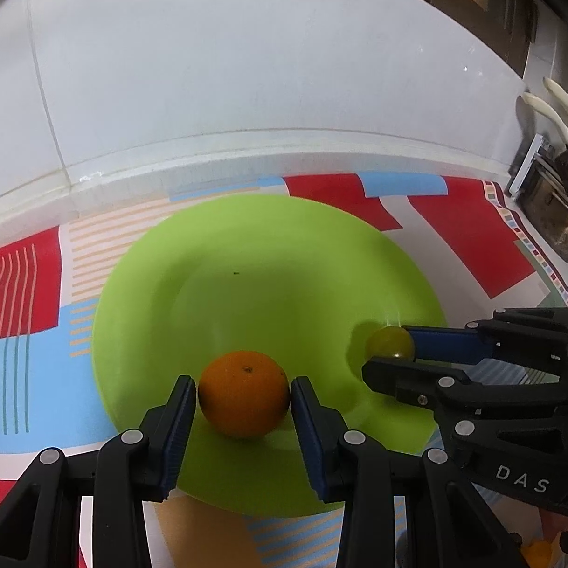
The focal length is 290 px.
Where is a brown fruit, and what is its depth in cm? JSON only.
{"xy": [245, 395], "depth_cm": 9.8}
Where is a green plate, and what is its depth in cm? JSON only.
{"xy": [291, 279], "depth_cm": 18.9}
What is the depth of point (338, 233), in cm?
20.4
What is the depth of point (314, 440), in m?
0.076
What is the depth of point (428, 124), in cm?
23.9
